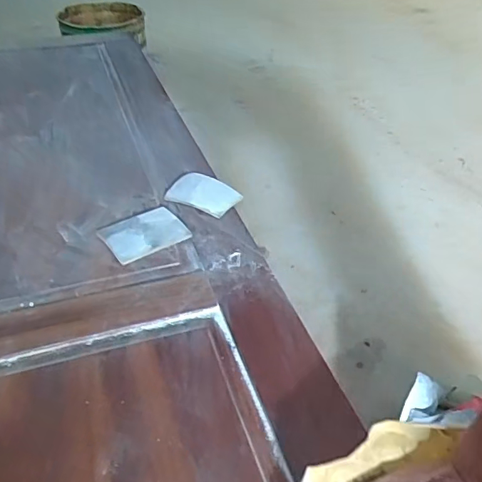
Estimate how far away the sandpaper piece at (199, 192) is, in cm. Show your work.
Edges: (173, 183), (235, 205)
True span ≈ 9.6 cm
Apparent span = √((235 - 173)² + (205 - 183)²) = 66 px
Focal length ≈ 480 px
Distance from the camera = focal length × true span / apparent span = 480 × 9.6 / 66 = 69.8 cm
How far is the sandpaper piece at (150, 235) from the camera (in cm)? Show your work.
Edges: (108, 248), (179, 220)
True span ≈ 10.0 cm
Apparent span = √((179 - 108)² + (248 - 220)²) = 76 px
Distance from the camera = focal length × true span / apparent span = 480 × 10.0 / 76 = 63.2 cm
